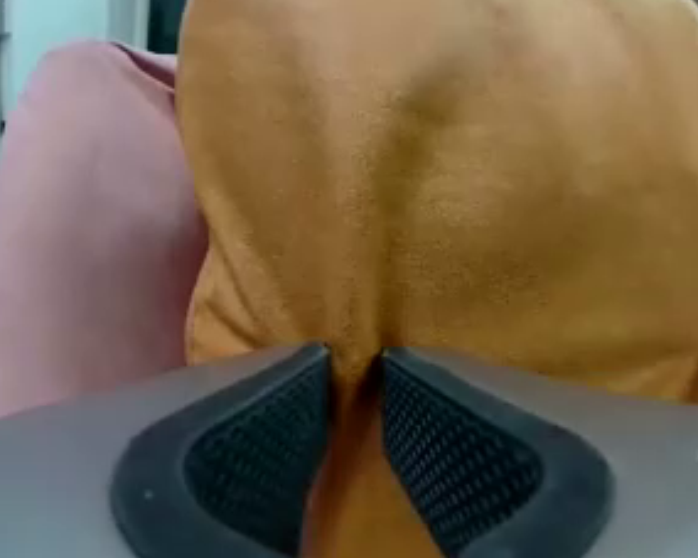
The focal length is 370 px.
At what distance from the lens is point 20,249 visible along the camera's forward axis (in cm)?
13.5

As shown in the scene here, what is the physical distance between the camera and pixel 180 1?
3.385 meters

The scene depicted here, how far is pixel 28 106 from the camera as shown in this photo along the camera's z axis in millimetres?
143

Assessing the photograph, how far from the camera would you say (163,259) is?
18.5 cm

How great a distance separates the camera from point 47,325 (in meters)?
0.142

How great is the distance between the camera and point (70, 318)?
15.0 centimetres

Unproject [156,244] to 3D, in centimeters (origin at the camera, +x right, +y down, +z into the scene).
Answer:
(-10.0, -1.4, 18.3)

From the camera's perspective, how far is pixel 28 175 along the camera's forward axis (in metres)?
0.138

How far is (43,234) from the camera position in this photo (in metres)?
0.141

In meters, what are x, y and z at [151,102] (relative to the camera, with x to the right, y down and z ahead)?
(-0.120, -0.099, 0.188)

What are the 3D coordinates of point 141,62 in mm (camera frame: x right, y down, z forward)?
(-133, -127, 187)

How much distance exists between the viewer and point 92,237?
0.517 ft

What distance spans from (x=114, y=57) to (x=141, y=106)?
1.59 inches
